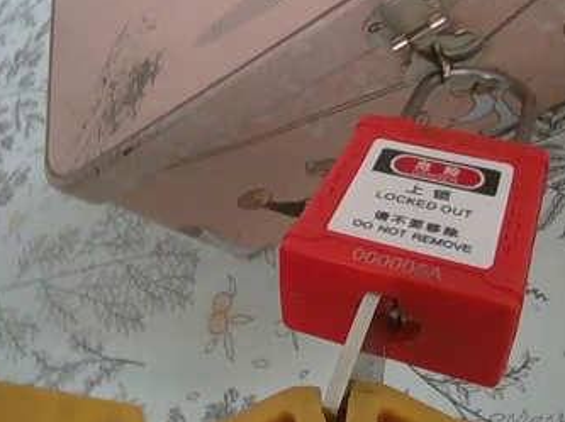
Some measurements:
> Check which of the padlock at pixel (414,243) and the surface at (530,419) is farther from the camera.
the surface at (530,419)
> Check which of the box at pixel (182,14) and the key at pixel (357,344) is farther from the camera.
the box
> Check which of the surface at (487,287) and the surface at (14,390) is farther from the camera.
the surface at (14,390)
